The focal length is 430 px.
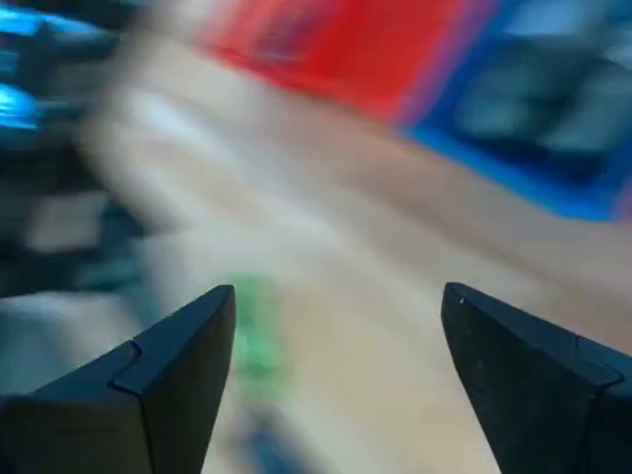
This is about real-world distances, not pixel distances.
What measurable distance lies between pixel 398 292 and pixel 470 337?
7.86 inches

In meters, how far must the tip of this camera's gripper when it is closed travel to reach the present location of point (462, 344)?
0.029

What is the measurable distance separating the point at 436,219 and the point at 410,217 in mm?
19

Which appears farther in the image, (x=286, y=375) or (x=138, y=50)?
(x=138, y=50)

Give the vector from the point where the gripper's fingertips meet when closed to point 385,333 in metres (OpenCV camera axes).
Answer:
(0.038, 0.047, 0.179)

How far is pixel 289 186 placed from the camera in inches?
14.26

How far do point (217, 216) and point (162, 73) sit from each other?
0.750 feet

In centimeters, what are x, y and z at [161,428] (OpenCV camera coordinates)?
(-2.3, 2.9, 6.4)

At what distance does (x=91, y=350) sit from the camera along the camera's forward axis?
472mm

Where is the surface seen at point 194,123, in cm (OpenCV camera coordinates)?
(-13.1, -12.2, 45.5)

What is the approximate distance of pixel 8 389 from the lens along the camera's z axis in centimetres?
55.9

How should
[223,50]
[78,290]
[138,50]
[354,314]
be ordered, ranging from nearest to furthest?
[78,290] < [354,314] < [223,50] < [138,50]

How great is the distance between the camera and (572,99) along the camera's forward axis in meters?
0.217

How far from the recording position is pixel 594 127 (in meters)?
0.208

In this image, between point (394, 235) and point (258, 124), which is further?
point (258, 124)

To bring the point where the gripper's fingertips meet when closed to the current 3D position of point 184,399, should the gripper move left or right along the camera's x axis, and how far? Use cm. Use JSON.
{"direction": "left", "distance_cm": 3.1}

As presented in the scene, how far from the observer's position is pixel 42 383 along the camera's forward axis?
1.693 feet

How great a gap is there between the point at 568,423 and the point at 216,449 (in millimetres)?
339

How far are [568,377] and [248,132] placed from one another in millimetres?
376

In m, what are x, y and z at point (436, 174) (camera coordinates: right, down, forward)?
(0.082, -0.042, 0.292)

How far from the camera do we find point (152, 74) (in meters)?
0.524

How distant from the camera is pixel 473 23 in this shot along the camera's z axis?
0.243m

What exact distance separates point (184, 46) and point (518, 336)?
0.520m

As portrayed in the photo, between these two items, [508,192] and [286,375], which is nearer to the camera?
[508,192]

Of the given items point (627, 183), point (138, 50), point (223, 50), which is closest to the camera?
point (627, 183)

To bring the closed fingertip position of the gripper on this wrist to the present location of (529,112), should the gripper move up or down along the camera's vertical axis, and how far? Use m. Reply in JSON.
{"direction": "up", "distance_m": 0.084}

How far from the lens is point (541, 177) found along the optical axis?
0.220 m
